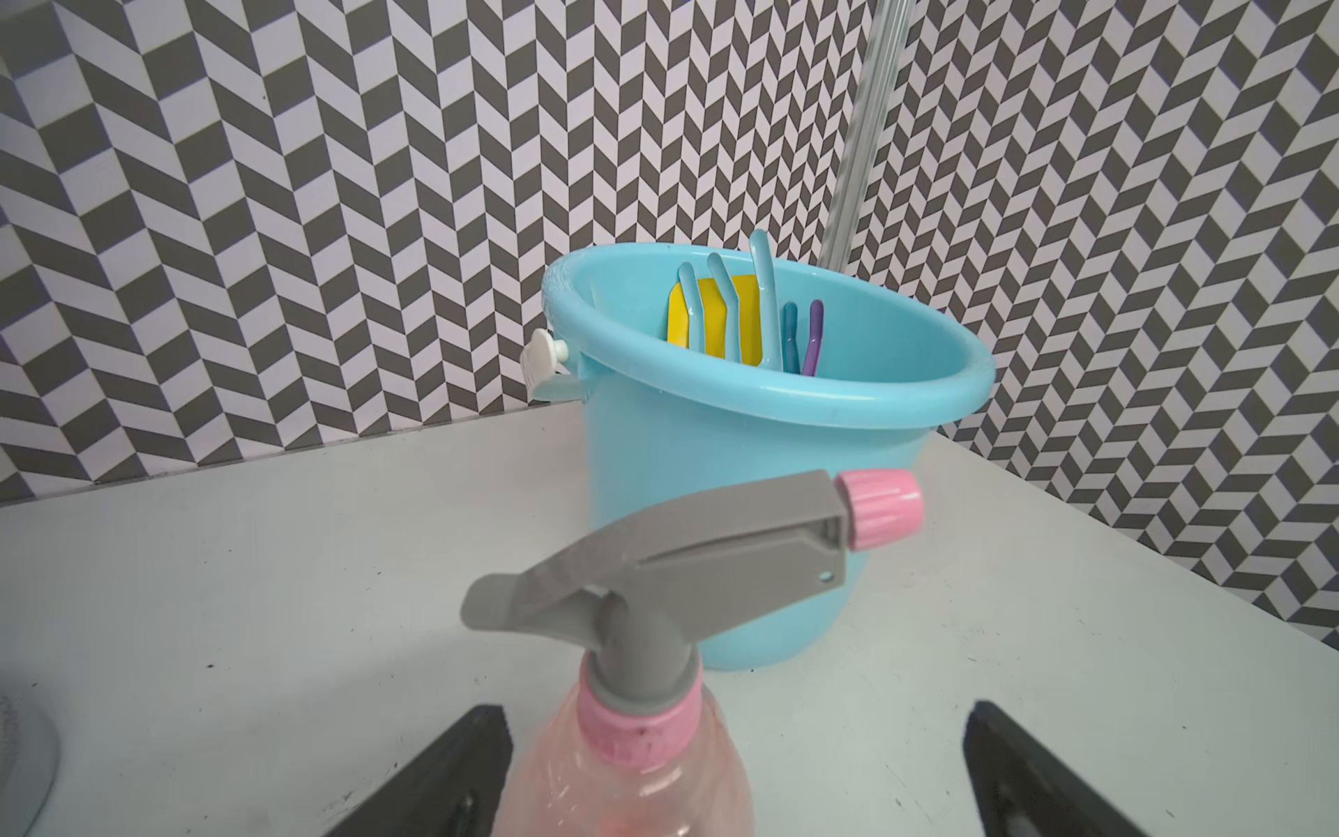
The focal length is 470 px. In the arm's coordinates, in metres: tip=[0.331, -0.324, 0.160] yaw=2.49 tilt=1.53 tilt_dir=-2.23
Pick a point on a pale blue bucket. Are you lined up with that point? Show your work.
Pale blue bucket: pixel (725, 462)
Where the gripper would land, going straight down: below the picture
Gap right in the picture ≈ 0.011 m
Gap up in the picture ≈ 0.098 m
Picture right, in the arm's axes = (cos(yaw), sin(yaw)) = (cos(2.49), sin(2.49)) = (-0.795, 0.606)
Picture up, in the arm's axes = (-sin(yaw), cos(yaw)) = (-0.606, -0.795)
Move = gap right * picture right + gap up * picture up = 0.011 * (-0.795, 0.606) + 0.098 * (-0.606, -0.795) = (-0.068, -0.071) m
Goal = tip + move = (0.331, -0.324) + (-0.068, -0.071) = (0.263, -0.395) m
Distance to move = sqrt((-0.068)^2 + (-0.071)^2) = 0.098 m
Lined up (within 0.02 m)? 0.098 >= 0.02, so no
